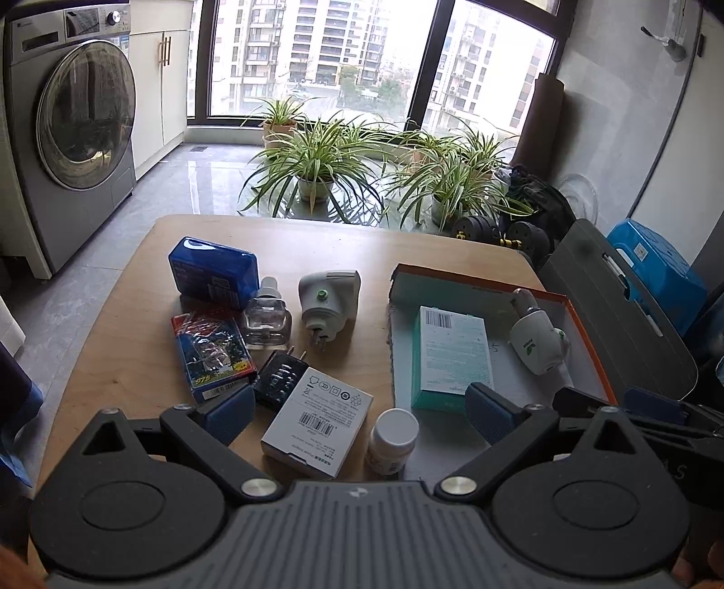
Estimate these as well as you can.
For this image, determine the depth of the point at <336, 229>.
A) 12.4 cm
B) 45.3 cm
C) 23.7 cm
B
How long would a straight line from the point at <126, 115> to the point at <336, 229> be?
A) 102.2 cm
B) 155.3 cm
A
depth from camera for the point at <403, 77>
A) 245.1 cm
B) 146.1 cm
B
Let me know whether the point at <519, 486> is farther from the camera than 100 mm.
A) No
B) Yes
A
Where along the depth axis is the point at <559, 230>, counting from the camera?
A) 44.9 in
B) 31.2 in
A
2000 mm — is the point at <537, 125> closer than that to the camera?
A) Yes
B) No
A
